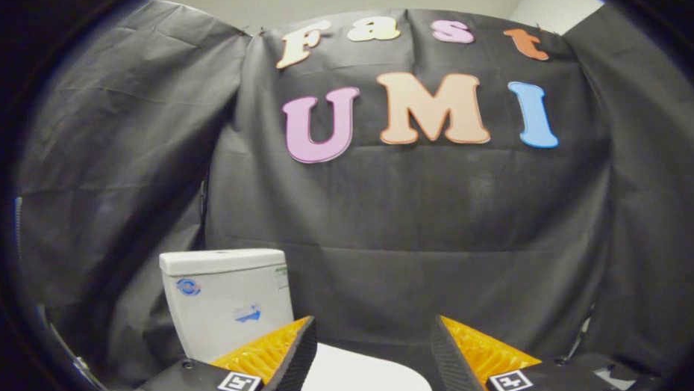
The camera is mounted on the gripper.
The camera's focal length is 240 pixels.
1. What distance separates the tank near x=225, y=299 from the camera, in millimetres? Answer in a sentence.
Measured from the camera, the tank near x=225, y=299 is 479 millimetres away.
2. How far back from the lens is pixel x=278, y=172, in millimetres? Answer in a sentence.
In camera coordinates, pixel x=278, y=172 has a depth of 869 millimetres.
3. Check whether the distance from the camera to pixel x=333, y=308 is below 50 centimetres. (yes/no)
no
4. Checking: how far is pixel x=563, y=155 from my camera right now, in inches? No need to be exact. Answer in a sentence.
The z-distance from the camera to pixel x=563, y=155 is 23 inches.
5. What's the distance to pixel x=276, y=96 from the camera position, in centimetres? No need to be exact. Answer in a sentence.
Pixel x=276, y=96 sits 92 centimetres from the camera.
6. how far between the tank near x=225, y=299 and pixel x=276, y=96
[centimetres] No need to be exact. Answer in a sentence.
The tank near x=225, y=299 and pixel x=276, y=96 are 87 centimetres apart.
